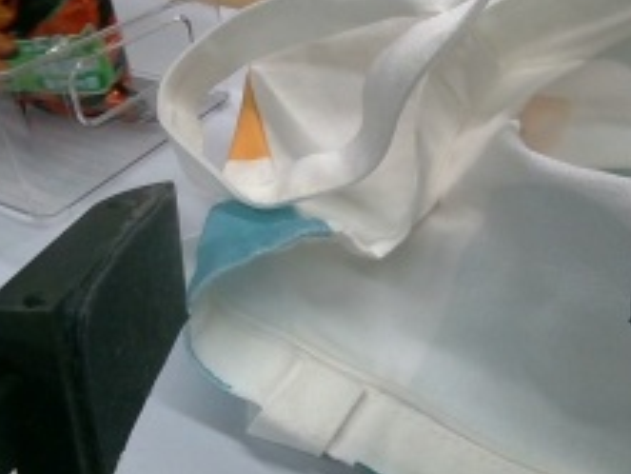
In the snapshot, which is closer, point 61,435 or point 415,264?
point 61,435

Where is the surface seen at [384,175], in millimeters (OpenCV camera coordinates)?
(28, -25, 247)

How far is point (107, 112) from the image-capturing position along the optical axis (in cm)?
37.4

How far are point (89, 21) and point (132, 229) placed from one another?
12.46 inches

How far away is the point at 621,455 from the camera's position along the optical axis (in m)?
0.192

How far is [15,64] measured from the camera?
0.351 meters

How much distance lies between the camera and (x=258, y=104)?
29.2 centimetres

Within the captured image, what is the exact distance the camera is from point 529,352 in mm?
214

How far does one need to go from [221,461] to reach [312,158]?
12.0cm

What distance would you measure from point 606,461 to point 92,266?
17.9 cm

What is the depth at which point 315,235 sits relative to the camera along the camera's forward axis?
225 mm

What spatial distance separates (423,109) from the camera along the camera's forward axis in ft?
0.833

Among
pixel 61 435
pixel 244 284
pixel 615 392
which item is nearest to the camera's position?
pixel 61 435

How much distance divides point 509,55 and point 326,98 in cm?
8.3

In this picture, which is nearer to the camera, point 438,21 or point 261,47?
point 438,21

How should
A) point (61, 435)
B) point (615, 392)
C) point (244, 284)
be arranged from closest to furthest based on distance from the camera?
point (61, 435) < point (615, 392) < point (244, 284)

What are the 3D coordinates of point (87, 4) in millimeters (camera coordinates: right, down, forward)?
(-128, -132, 355)

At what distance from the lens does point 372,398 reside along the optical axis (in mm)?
216

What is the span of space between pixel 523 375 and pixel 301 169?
0.118m

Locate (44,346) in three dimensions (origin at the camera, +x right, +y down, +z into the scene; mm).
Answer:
(-28, 11, 69)

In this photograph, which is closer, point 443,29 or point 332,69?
point 443,29

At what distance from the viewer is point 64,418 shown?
0.237 feet
